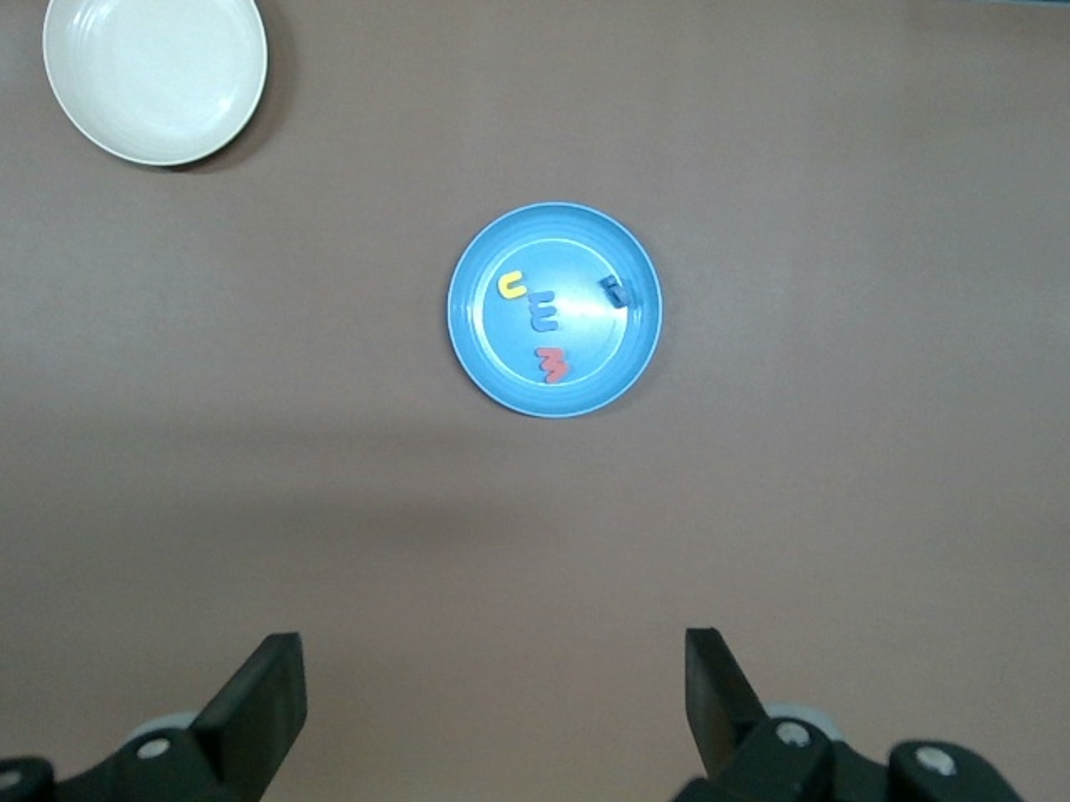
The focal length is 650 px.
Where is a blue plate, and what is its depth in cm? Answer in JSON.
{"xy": [594, 351], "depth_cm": 61.6}
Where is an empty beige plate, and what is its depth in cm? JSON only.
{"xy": [156, 76], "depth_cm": 59.4}
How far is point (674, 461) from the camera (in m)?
0.63
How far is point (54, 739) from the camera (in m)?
0.65
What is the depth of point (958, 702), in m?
0.65
